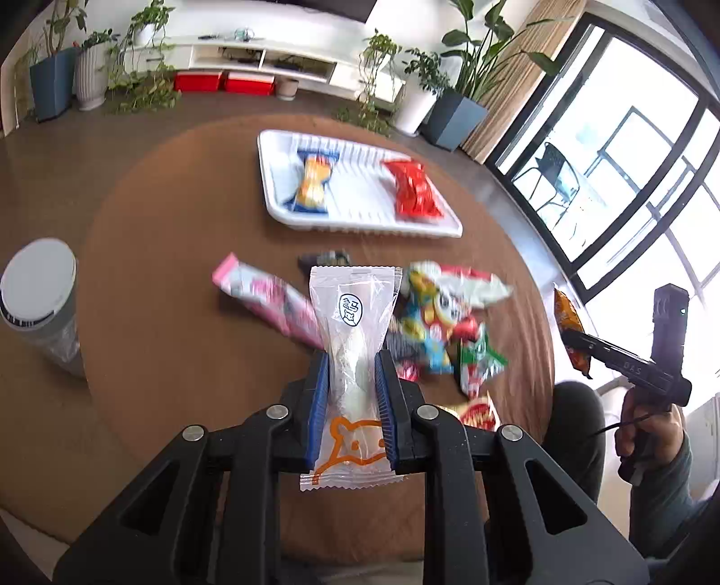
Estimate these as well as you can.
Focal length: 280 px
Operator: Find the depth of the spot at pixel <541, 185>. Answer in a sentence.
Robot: The spot at pixel <541, 185> sits about 2.21 metres away.
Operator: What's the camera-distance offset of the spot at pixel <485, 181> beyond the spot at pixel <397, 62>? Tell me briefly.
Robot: About 0.58 metres.
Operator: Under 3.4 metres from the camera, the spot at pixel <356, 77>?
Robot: Yes.
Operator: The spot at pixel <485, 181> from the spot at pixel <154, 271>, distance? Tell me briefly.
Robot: 2.72 metres
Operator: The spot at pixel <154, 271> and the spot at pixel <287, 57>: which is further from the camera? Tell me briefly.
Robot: The spot at pixel <287, 57>, I'd say.
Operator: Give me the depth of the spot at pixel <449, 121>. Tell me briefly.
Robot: Roughly 2.01 metres from the viewpoint.
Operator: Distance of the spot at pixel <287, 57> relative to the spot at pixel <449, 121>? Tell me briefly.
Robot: Looks like 1.47 metres.
